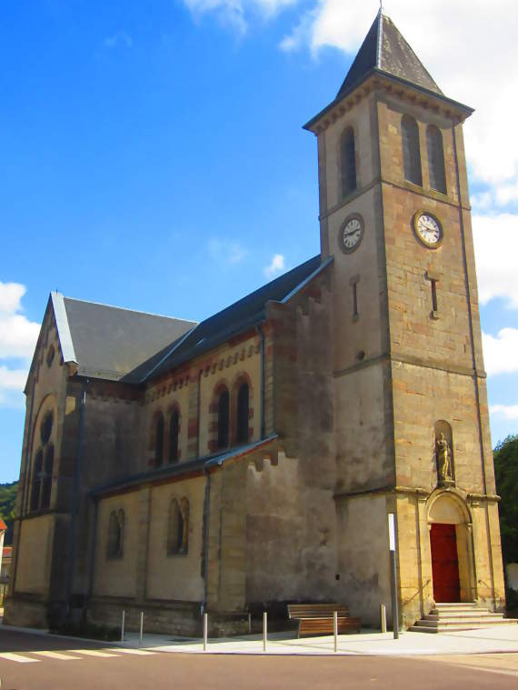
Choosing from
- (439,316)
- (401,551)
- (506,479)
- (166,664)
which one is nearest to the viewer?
(166,664)

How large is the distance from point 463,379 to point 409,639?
10.2m

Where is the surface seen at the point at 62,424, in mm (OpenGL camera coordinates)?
(-8905, -3574, -33850)

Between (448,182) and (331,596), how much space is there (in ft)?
54.5

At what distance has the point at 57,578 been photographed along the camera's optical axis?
1245 inches

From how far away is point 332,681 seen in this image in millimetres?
12290

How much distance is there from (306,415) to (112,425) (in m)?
12.4

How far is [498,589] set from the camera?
24882 millimetres

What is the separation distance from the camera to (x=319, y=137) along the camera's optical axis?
106 ft

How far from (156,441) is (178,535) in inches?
348

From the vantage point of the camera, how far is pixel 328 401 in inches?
1070

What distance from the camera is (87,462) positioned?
34.0 m

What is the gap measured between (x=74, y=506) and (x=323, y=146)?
749 inches

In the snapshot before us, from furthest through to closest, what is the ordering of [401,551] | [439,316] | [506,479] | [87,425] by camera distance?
[506,479], [87,425], [439,316], [401,551]

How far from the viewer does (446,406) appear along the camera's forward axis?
26046 mm

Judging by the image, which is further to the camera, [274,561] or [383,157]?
[383,157]

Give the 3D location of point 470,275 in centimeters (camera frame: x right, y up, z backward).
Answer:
(823, 273, -2897)

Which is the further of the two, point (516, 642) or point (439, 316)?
point (439, 316)

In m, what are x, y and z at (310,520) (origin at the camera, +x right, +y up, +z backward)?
(1.74, -5.93, -25.39)

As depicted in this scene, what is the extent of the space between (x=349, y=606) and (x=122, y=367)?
57.3ft

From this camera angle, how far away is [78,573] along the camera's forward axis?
32.0 meters

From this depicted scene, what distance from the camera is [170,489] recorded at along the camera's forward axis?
2716 cm

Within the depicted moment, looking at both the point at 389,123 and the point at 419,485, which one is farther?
the point at 389,123
